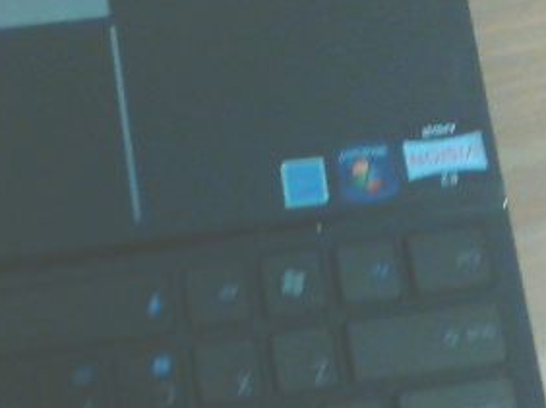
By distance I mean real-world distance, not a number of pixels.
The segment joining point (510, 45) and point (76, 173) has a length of 0.121 meters.
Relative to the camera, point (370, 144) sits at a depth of 0.287 meters.
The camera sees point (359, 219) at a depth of 0.282 meters.
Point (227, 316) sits 0.272 meters from the camera.
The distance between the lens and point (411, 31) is 0.296 meters.
